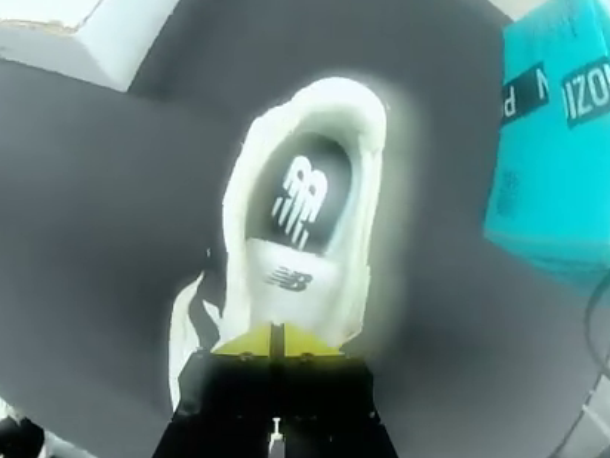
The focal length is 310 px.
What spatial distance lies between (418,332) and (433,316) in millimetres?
22

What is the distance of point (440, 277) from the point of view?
280 millimetres

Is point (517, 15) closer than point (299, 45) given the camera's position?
No

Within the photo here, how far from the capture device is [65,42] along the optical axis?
124 millimetres

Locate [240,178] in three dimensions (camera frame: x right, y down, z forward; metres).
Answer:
(-0.033, -0.026, 0.158)

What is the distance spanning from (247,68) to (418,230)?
0.672 ft

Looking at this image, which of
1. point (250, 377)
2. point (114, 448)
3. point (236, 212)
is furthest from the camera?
point (114, 448)

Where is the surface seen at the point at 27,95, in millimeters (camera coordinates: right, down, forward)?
(-262, -122, 188)

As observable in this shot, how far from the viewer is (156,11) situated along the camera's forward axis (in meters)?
0.186

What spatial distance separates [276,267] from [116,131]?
0.178 m

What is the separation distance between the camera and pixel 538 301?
0.320 metres

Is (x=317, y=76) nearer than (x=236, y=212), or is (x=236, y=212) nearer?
(x=236, y=212)

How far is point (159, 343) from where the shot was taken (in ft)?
0.756

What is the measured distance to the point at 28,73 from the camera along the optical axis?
0.185 m

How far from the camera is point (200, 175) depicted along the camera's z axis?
0.755 feet

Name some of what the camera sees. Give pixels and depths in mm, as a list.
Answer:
- tongue (289, 282): 158 mm
- dark insole (298, 196): 207 mm

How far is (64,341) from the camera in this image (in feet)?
0.693
